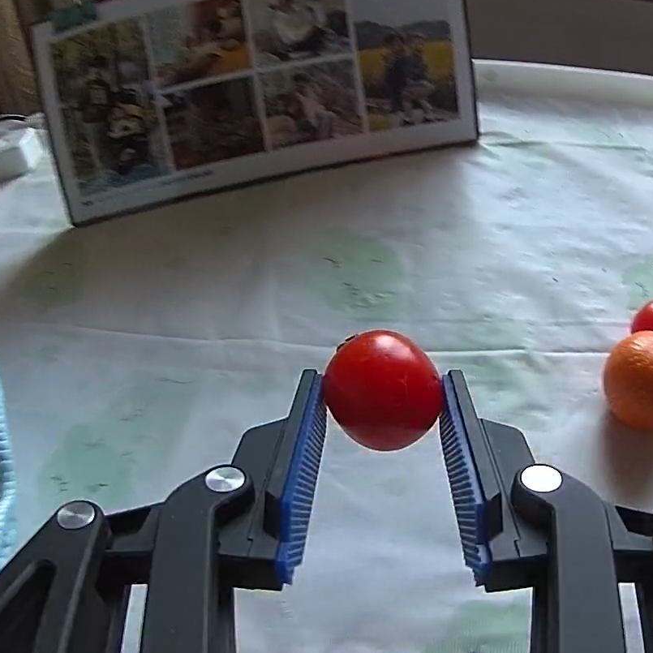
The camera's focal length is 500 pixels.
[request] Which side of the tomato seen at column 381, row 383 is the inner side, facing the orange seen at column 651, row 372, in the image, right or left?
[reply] right
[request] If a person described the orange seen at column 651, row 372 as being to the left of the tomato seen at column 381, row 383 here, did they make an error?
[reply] yes
